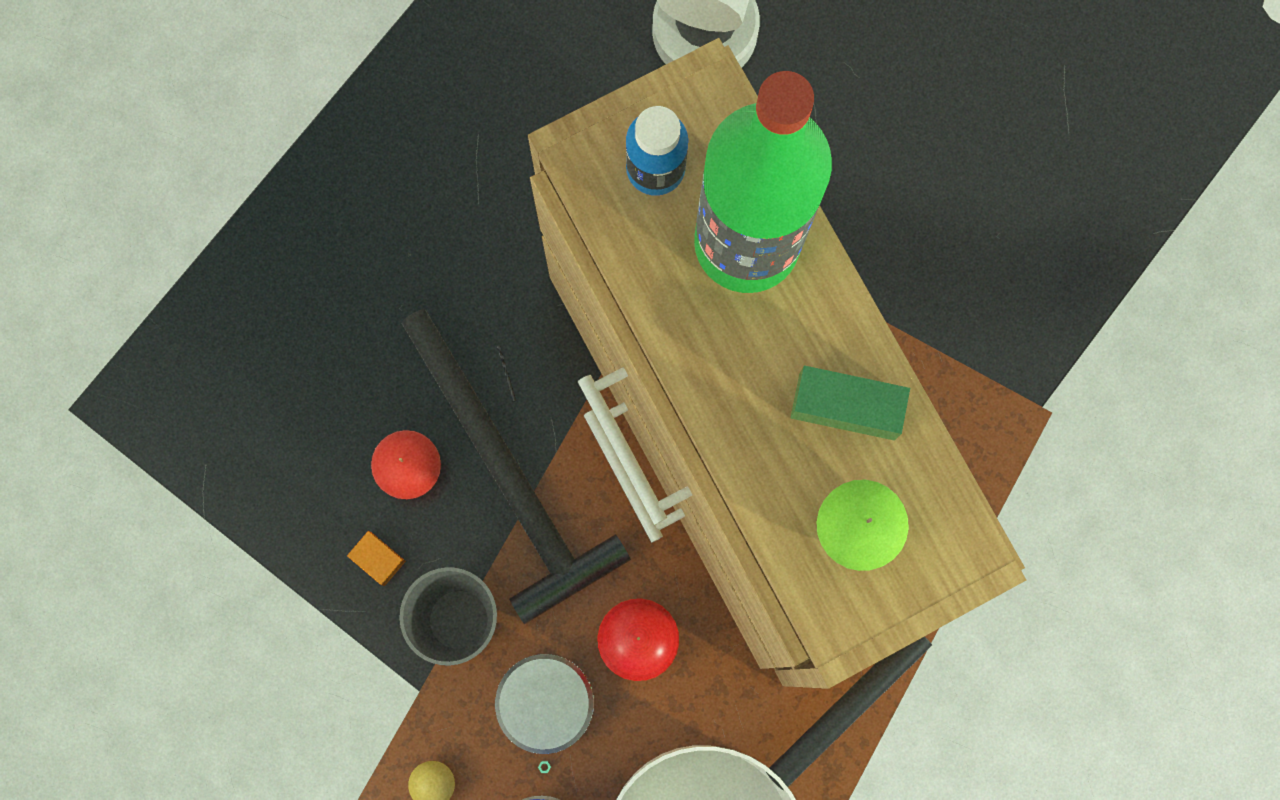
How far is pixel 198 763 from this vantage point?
7.801ft

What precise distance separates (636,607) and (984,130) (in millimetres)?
555

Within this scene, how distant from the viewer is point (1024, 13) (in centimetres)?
159.9

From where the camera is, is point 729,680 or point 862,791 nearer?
point 729,680

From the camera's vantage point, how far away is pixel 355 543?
59.61 inches

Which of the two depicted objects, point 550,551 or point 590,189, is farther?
point 550,551

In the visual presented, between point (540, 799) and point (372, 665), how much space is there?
3.329 feet

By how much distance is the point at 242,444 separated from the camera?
1.53 meters

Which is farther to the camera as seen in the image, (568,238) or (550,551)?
(550,551)

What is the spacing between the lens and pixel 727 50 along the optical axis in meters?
1.23

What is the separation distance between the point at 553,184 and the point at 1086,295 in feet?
1.91

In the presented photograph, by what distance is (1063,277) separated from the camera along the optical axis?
1.56m

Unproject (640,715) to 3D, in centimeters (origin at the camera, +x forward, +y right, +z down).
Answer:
(148.9, 0.0, 27.8)

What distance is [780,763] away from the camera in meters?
1.39

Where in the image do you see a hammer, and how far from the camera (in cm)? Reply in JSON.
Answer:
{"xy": [513, 484], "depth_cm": 149.6}

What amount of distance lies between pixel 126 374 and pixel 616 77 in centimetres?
52.8

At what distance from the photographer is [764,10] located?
5.243 ft

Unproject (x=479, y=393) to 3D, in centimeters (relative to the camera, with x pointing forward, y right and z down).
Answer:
(153.7, -14.6, -0.6)
